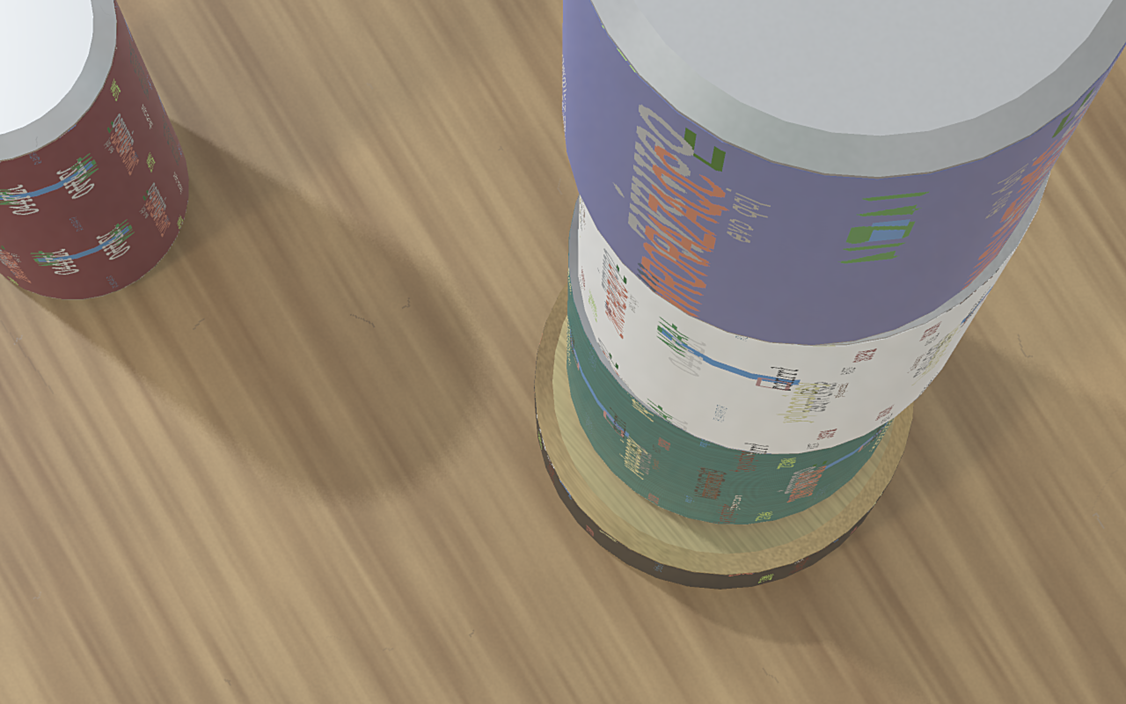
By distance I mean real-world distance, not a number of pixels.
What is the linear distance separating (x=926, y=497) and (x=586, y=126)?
31.5cm

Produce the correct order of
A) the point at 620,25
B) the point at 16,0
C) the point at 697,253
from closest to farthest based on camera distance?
1. the point at 620,25
2. the point at 697,253
3. the point at 16,0

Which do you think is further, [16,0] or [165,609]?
[165,609]

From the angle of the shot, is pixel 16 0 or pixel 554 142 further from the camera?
pixel 554 142

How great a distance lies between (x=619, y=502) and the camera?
2.311ft

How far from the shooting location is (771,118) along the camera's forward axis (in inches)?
14.96

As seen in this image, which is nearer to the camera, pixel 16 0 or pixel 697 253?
pixel 697 253

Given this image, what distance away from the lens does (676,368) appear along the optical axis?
542mm

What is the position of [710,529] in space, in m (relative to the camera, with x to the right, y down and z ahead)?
(0.032, 0.039, 0.703)

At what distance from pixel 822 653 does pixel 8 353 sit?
20.2cm

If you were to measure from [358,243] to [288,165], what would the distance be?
1.00 inches

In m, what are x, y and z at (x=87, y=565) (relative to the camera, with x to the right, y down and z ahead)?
(-0.110, 0.049, 0.737)

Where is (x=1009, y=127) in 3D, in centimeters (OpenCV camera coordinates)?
(5.3, -2.7, 38.2)

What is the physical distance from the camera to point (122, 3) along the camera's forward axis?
76.3cm

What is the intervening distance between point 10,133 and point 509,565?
0.18 metres

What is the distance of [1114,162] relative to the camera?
75.6 centimetres

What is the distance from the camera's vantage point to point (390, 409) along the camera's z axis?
2.441 feet

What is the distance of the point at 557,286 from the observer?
2.460 feet

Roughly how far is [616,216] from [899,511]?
0.29m

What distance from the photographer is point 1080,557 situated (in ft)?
2.42

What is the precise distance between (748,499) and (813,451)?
0.05m

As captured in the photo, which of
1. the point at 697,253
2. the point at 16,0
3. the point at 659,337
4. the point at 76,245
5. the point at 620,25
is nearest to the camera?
the point at 620,25

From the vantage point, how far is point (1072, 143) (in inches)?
29.79
